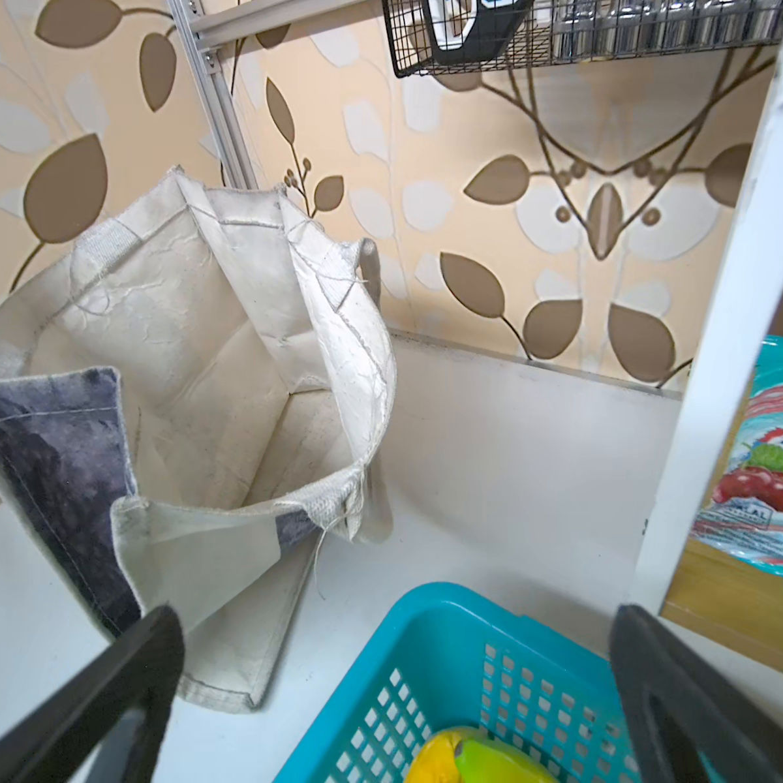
[request] to reach the bananas at (475, 759) do the jaws go right?
[reply] Yes.
[request] For alignment with the bananas at (475, 759), how much vertical motion in the tool frame does the gripper need? Roughly is fine.
[reply] 17 centimetres down.
